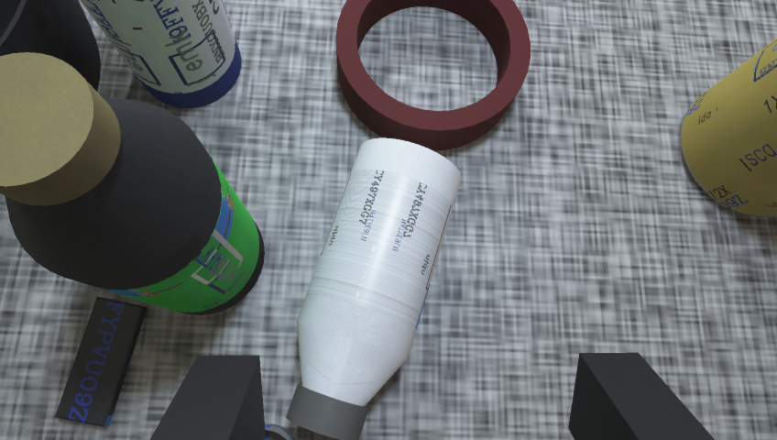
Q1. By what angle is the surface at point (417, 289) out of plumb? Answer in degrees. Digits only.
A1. 39

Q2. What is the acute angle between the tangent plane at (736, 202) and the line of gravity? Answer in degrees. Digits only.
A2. 0

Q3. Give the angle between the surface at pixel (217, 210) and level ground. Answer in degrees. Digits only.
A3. 90

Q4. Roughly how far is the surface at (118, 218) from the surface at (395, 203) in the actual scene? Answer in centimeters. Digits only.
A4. 10.4

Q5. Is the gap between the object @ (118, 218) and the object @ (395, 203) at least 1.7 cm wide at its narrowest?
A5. Yes

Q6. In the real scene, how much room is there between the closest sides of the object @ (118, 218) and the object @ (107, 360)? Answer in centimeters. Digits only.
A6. 0.6

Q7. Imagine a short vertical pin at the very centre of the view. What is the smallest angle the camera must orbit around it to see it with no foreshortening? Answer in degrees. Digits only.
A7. 74

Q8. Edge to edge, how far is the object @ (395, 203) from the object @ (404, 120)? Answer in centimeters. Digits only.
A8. 1.9

